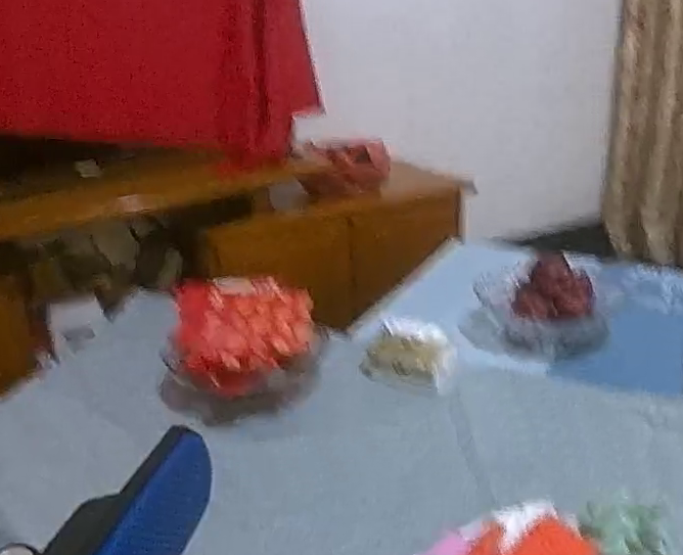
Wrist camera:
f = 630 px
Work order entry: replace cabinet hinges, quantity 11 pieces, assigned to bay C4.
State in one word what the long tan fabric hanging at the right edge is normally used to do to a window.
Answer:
Cover
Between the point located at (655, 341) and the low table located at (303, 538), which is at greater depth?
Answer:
point located at (655, 341)
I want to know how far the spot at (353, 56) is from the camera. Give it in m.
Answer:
2.05
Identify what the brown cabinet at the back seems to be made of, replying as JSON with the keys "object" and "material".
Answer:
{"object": "brown cabinet", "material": "wood"}
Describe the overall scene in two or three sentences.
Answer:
A blurry indoor view shows a table with a pale blue-grey surface holding clear dishes of red and dark reddish items, with a small pale packet-like item between them. Behind it are a brown wooden cabinet, a hanging red cloth, a white wall and a tan curtain. A blue and black gripper-like part juts in at the lower left, and some brightly coloured items sit at the bottom edge.
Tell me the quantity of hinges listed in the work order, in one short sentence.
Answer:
The work order lists 11 pieces.
